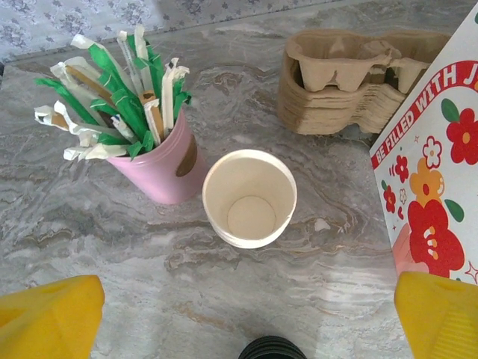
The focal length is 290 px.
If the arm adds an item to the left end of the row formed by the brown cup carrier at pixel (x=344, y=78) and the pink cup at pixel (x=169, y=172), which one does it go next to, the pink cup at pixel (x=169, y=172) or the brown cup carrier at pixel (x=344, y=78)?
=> the pink cup
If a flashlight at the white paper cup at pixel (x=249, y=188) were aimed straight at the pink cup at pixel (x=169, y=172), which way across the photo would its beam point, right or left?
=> left
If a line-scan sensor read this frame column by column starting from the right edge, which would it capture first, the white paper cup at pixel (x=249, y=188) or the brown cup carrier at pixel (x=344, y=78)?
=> the brown cup carrier
